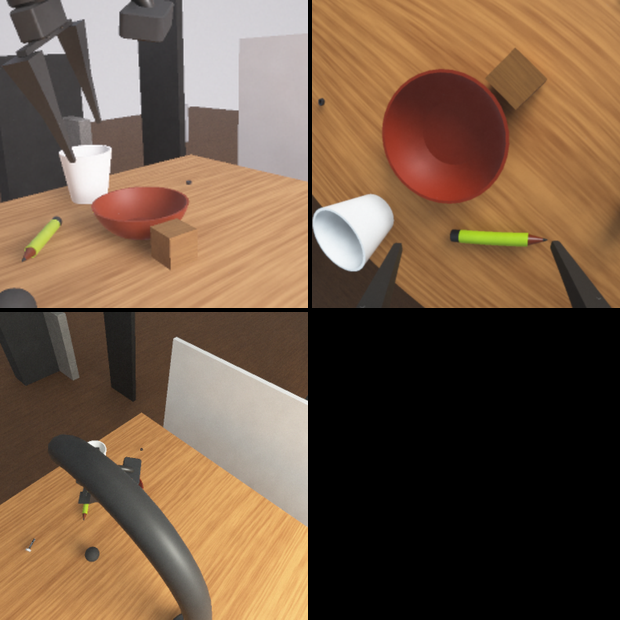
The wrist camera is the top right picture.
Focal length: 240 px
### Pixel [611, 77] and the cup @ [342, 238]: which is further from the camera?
Looks like the cup @ [342, 238].

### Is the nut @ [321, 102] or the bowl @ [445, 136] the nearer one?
Should be the bowl.

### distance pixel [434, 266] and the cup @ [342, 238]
Approximately 0.129 m.

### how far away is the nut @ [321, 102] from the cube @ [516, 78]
Approximately 0.265 m.

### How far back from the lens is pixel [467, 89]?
Maybe 0.223 m.

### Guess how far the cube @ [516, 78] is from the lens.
About 0.192 m from the camera.

